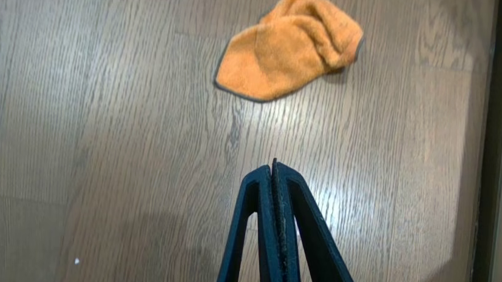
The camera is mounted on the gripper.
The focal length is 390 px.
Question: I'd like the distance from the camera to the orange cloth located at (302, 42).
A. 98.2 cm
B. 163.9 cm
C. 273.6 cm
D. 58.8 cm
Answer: D

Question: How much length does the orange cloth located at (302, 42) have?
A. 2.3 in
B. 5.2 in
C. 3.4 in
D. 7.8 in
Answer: D

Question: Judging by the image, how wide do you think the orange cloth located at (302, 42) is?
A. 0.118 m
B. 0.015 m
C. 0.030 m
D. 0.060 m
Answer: A

